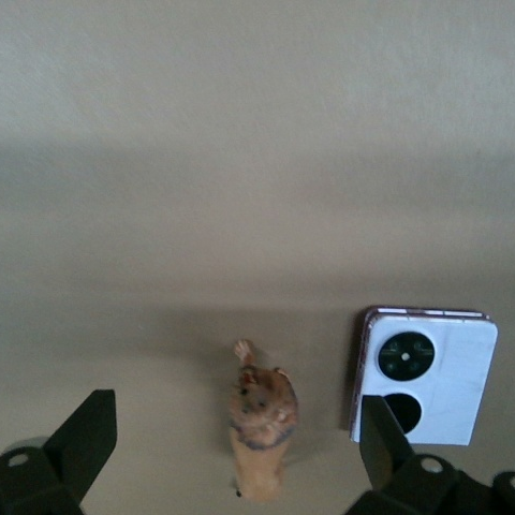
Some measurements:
In standard pixel coordinates, does the phone at <424, 377> have a smaller x-coordinate than the lion statue at <262, 429>?
[1] yes
[2] no

2

Measuring horizontal pixel position from the image's left edge, is the lion statue at <262, 429> nearer to that edge than the phone at <424, 377>?
[1] no
[2] yes

2

